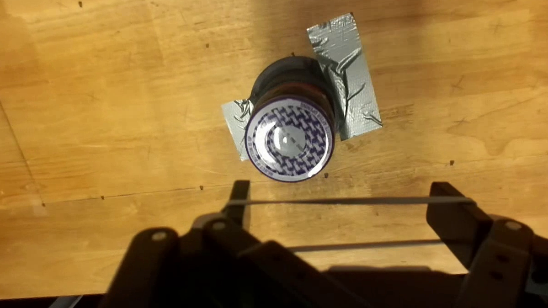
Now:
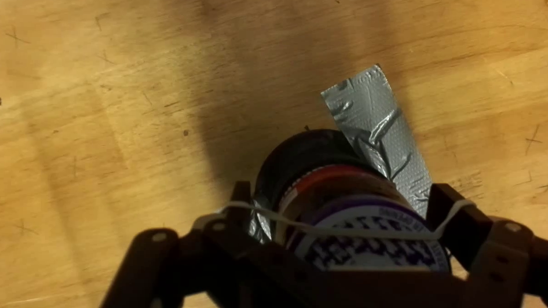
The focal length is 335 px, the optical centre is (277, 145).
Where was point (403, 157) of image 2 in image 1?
[359, 86]
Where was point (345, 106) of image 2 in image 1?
[322, 41]
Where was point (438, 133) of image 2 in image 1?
[387, 71]
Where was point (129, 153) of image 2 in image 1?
[167, 55]
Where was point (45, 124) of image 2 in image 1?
[111, 26]
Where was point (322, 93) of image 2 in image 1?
[307, 29]
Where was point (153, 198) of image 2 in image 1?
[180, 89]
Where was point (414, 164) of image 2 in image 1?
[366, 91]
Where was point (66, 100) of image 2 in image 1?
[126, 9]
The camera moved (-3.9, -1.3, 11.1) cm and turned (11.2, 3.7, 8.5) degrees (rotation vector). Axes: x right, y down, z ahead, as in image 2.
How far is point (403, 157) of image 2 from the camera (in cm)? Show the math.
Same point in image 1: (359, 86)
Lens distortion: small
With the camera's turn undone = (359, 86) rotated by (-11.2, -3.7, -8.5) degrees = (331, 143)
Parallax in x = 331 − 403 = -72 px
Pixels from centre = 331 − 277 = 54 px
Depth = (focal length × move right − pixels from centre × move ahead) ÷ parallax = (335 × (-3.9) − 54 × 11.1) ÷ (-72) = (-1306.5 − 599.4) ÷ (-72) = -1905.9 ÷ (-72) = 26.5 cm
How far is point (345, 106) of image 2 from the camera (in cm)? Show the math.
Same point in image 1: (322, 41)
Lens distortion: small
With the camera's turn undone = (322, 41) rotated by (-11.2, -3.7, -8.5) degrees = (288, 106)
Parallax in x = 288 − 345 = -57 px
Pixels from centre = 288 − 277 = 11 px
Depth = (focal length × move right − pixels from centre × move ahead) ÷ parallax = (335 × (-3.9) − 11 × 11.1) ÷ (-57) = (-1306.5 − 122.1) ÷ (-57) = -1428.6 ÷ (-57) = 25.1 cm
